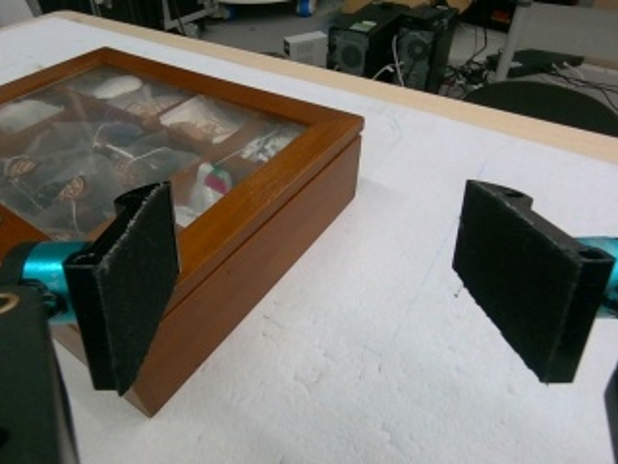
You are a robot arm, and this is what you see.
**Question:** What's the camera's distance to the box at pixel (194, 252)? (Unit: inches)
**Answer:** 7.1

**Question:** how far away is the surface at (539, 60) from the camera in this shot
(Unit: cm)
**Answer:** 208.5

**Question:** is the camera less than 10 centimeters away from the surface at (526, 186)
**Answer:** No.

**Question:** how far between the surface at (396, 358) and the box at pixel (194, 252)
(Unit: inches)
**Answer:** 4.5

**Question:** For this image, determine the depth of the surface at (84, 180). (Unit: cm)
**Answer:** 22.9

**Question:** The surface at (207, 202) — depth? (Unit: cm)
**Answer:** 22.4

